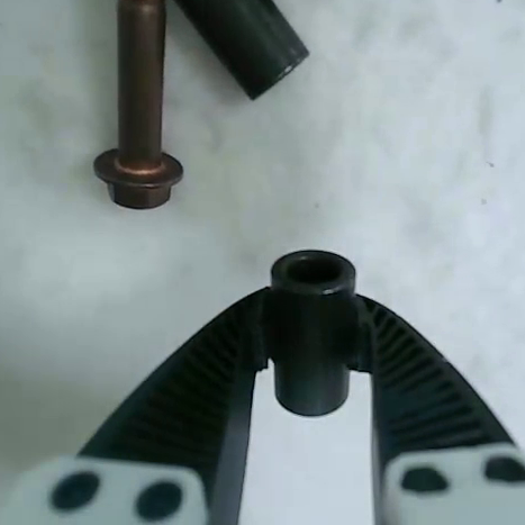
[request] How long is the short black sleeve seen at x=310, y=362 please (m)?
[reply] Measured along its longest side, the short black sleeve seen at x=310, y=362 is about 0.042 m.
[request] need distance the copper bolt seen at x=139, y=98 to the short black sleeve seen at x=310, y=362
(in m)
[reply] The copper bolt seen at x=139, y=98 and the short black sleeve seen at x=310, y=362 are 0.074 m apart.
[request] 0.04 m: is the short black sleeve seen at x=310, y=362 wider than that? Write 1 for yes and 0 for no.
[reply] 0
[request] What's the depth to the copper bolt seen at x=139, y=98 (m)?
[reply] The distance from the camera to the copper bolt seen at x=139, y=98 is 0.119 m.
